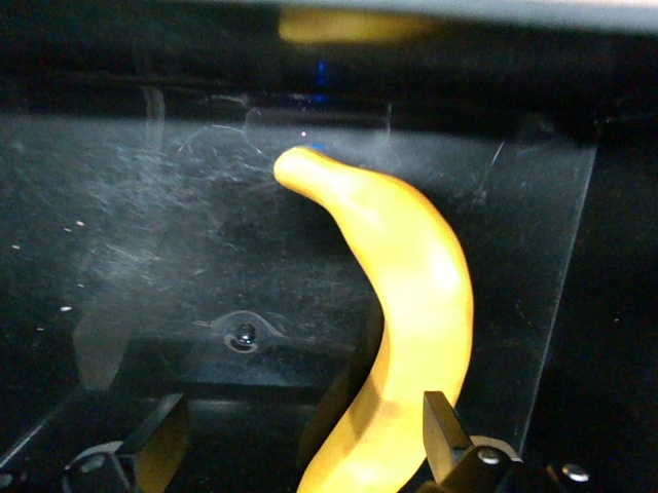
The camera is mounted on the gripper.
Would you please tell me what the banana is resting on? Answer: The banana is on a shiny black surface.
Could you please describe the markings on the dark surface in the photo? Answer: The dark surface has light scratches, scuffs and a few small pale specks.
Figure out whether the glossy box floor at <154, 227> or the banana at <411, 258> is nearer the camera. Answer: banana
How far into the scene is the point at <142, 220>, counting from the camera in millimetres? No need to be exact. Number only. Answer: 175
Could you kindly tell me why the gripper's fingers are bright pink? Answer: They are actually black, not pink.
